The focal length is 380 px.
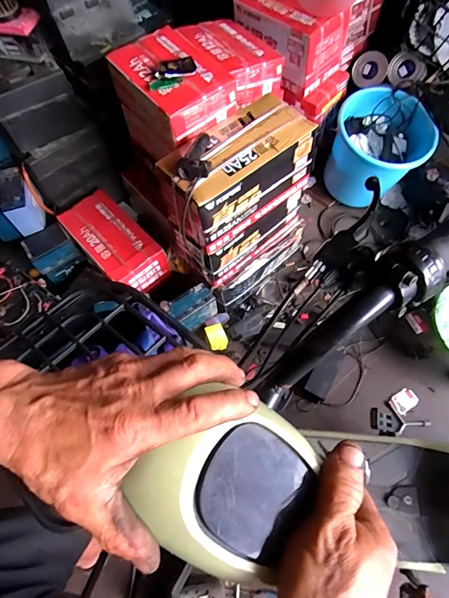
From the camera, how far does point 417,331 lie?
1.29 m

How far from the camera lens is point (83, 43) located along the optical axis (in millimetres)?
1077

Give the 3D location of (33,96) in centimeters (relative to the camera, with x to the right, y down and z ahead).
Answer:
(-56.2, -59.5, 111.6)

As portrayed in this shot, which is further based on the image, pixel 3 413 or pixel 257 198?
pixel 257 198

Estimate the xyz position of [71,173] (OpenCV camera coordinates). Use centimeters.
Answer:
(-54.3, -44.8, 135.0)

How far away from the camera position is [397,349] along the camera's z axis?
1.26 meters

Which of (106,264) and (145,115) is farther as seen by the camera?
(106,264)

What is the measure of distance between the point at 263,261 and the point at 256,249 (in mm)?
63

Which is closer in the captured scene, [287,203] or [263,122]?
[263,122]

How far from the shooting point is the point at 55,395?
225 millimetres

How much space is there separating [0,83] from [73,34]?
0.27m

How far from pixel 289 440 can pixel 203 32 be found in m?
1.25

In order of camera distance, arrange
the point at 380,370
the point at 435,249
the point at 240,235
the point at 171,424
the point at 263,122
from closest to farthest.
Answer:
the point at 171,424
the point at 435,249
the point at 263,122
the point at 240,235
the point at 380,370

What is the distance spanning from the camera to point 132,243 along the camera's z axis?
130.6cm

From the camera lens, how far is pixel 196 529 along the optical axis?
0.713ft

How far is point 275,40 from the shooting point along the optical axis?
117.6cm

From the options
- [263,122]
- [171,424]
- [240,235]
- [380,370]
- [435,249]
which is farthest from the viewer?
[380,370]

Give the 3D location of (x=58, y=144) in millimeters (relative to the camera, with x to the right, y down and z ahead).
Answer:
(-549, -513, 1260)

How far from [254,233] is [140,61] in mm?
533

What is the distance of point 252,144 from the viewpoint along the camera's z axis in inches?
36.66

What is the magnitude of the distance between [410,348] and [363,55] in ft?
3.48

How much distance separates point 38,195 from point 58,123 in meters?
0.29

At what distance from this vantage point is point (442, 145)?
4.044 feet
